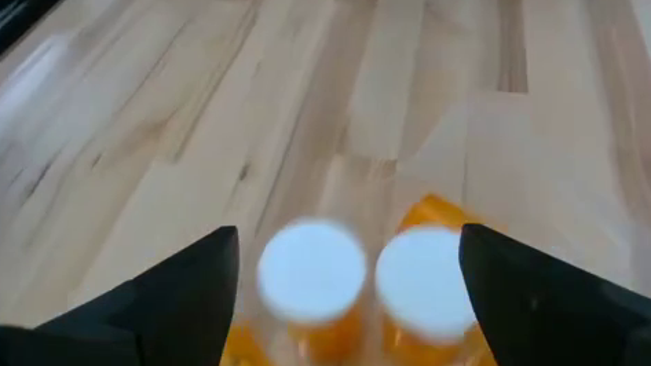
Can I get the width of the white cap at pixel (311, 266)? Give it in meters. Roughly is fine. about 0.05 meters
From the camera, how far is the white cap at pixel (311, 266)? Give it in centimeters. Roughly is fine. about 19 centimeters
